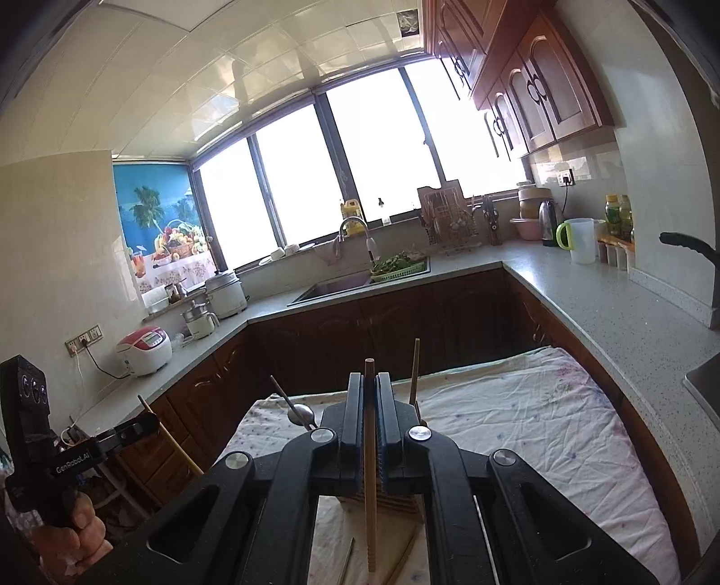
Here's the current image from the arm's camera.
Q: Check: the wooden utensil holder at (x=396, y=504) nearer than 0.18 metres to camera? (Y/N)
A: N
Q: Tell me the distance between the spot at (x=337, y=174) and the wooden utensil holder at (x=396, y=504). I need it in m. Just the number.
A: 2.00
Q: Which has more distance from the camera: the spot at (x=167, y=357) or the spot at (x=215, y=205)?
A: spot at (x=215, y=205)
Q: What distance is the spot at (x=225, y=297) from the camera at (m)? Just the number.
A: 1.75
